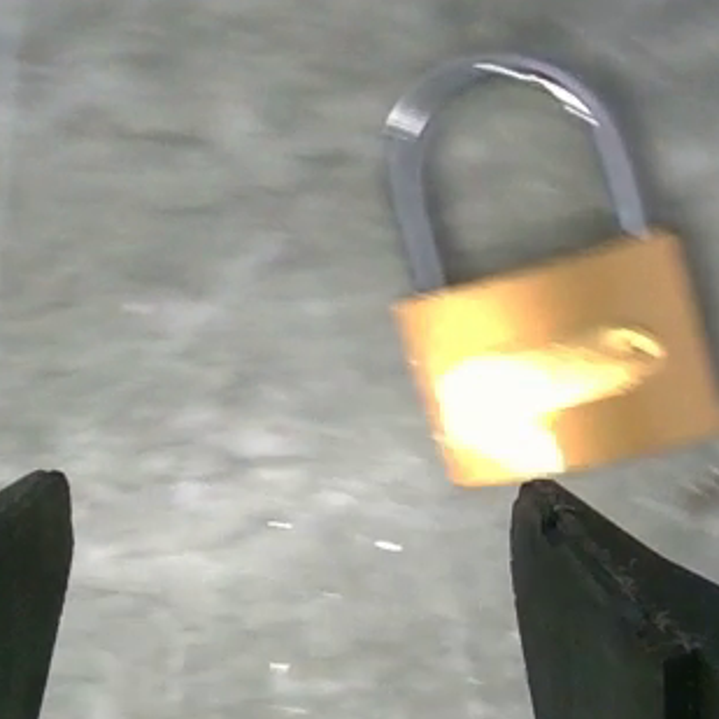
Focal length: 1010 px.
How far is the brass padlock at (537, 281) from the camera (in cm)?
23.9
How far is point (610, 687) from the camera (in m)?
0.10
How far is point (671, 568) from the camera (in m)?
0.10
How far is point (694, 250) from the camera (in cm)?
23.8
